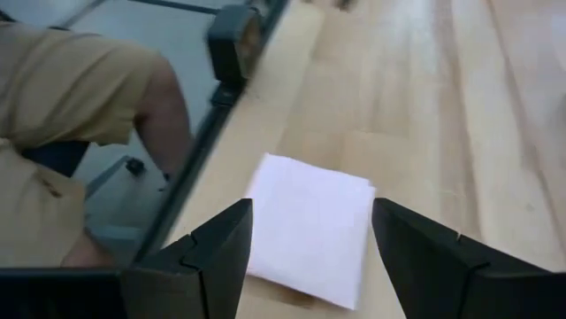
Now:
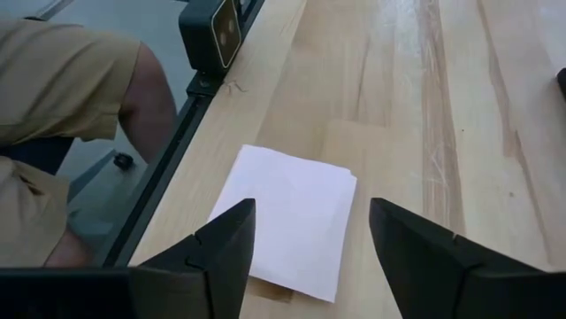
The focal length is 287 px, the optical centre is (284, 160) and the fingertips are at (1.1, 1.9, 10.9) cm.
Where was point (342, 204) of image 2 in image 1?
[360, 213]
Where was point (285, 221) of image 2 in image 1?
[304, 228]
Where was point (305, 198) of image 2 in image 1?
[324, 207]
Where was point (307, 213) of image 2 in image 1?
[326, 222]
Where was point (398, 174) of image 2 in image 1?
[416, 185]
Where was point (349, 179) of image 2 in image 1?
[367, 189]
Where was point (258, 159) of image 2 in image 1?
[279, 167]
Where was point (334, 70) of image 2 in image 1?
[352, 83]
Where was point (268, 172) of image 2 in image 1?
[288, 181]
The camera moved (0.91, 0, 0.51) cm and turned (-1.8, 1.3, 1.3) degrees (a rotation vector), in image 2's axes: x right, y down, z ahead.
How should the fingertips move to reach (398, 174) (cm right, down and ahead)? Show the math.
In image 1: (416, 185)
Lens distortion: small
Corrected for the turn = (416, 185) rotated by (1.8, -1.3, -1.3) degrees = (408, 173)
Disparity in x = 408 - 398 = 10 px
Pixels from centre = 408 - 284 = 124 px
Depth = (focal length * move right - pixels from centre * move ahead) / disparity = (287 * 0.91 - 124 * 0.51) / 10 = (261.17 - 63.24) / 10 = 197.93 / 10 = 19.8 cm
Right of the camera = (x - centre x) * depth / focal length = (398 - 284) * 19.8 / 287 = 7.9 cm
Down from the camera = (y - centre y) * depth / focal length = (174 - 160) * 19.8 / 287 = 1.0 cm
Offset = (right, down, depth) - fingertips = (7.9, 1.0, 19.8) - (1.1, 1.9, 10.9) = (6.8, -0.9, 8.9) cm
Is that point where the fingertips would close? no
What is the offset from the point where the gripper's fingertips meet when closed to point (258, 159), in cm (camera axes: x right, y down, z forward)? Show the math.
In image 1: (279, 167)
Lens distortion: small
Corrected for the turn = (279, 167) rotated by (1.8, -1.3, -1.3) degrees = (273, 158)
Disparity in x = 273 - 258 = 15 px
Pixels from centre = 273 - 284 = -11 px
Depth = (focal length * move right - pixels from centre * move ahead) / disparity = (287 * 0.91 - (-11) * 0.51) / 15 = (261.17 - (-5.61)) / 15 = 266.78 / 15 = 17.8 cm
Right of the camera = (x - centre x) * depth / focal length = (258 - 284) * 17.8 / 287 = -1.6 cm
Down from the camera = (y - centre y) * depth / focal length = (159 - 160) * 17.8 / 287 = -0.1 cm
Offset = (right, down, depth) - fingertips = (-1.6, -0.1, 17.8) - (1.1, 1.9, 10.9) = (-2.7, -2.0, 6.9) cm
Is that point where the fingertips would close? no
